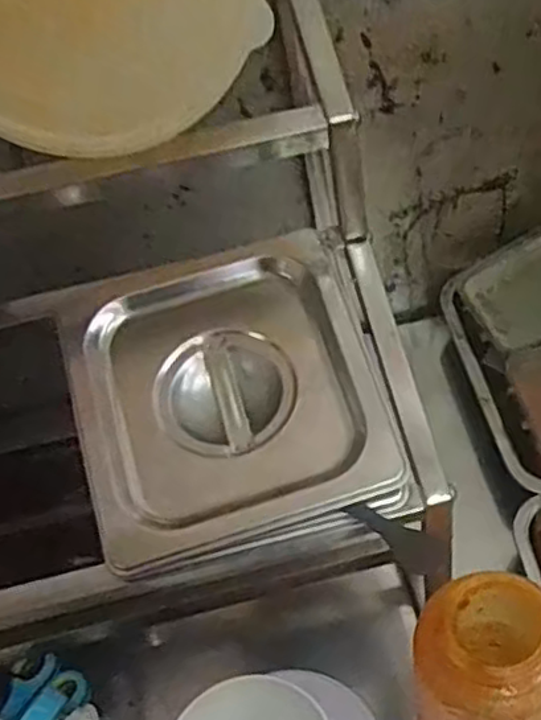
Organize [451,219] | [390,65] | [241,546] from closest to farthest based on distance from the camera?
[241,546]
[390,65]
[451,219]

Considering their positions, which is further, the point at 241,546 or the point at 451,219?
the point at 451,219

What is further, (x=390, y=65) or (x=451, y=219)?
(x=451, y=219)

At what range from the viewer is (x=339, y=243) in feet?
1.619

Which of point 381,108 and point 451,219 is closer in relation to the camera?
point 381,108

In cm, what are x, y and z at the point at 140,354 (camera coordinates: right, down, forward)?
(-7.0, 0.0, 47.0)

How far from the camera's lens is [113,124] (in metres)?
0.404

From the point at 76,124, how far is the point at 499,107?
1.246 ft

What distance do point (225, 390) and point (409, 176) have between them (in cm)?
31.7

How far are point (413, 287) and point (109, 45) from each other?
429 millimetres

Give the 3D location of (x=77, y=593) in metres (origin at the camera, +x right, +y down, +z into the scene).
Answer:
(-0.096, 0.120, 0.410)

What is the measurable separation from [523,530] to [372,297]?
0.788 feet

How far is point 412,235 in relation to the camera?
728 mm

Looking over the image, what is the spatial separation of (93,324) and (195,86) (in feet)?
0.472

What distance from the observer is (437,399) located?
0.859 m

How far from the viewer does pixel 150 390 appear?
46.1 centimetres

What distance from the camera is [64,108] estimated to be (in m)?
0.405

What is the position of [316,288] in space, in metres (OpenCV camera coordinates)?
(0.028, -0.038, 0.462)

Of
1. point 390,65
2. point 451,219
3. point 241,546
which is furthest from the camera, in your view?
point 451,219

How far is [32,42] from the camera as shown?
0.403 m

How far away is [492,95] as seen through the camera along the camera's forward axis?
25.46 inches

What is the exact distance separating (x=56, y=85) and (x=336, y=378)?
0.189m

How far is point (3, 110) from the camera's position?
0.395 meters
